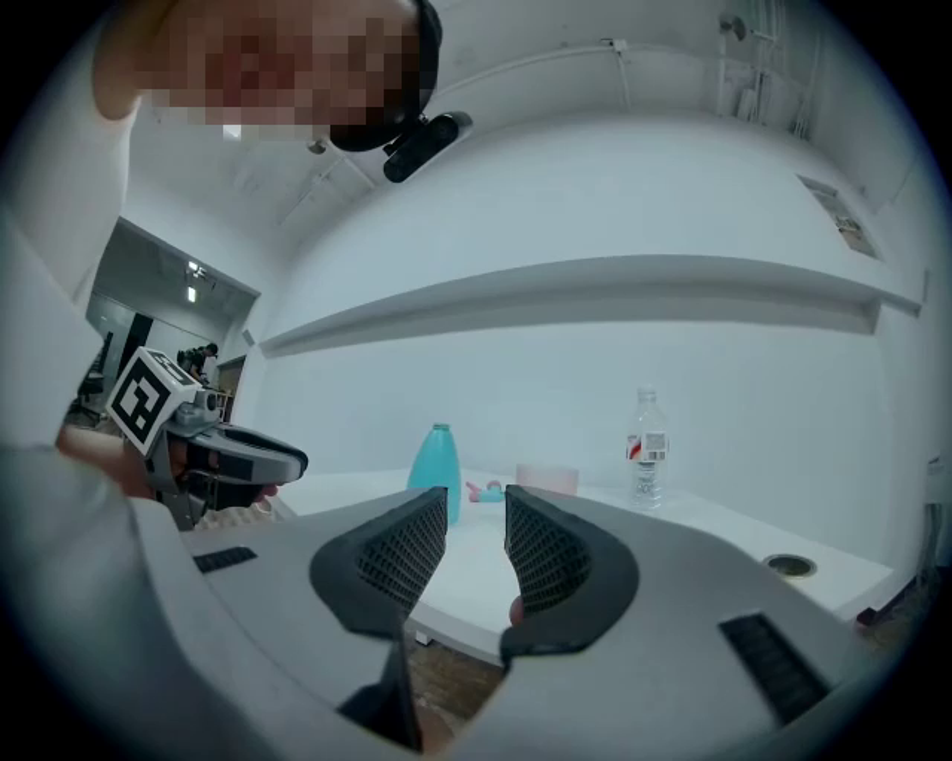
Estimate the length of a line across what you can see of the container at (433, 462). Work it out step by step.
Real span ≈ 7.2 cm
Edge pixels: (410, 471), (461, 475)
Apparent span = √((461 - 410)² + (475 - 471)²) = 51 px
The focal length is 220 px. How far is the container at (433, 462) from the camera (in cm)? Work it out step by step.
Distance = focal length · real span / apparent span = 220 · 7.2 / 51 = 31.1 cm
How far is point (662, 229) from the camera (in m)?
0.551
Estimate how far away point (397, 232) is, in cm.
125.6
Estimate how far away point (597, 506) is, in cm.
8.0
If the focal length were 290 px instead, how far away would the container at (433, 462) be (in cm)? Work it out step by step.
Distance = focal length · real span / apparent span = 290 · 7.2 / 51 = 40.9 cm
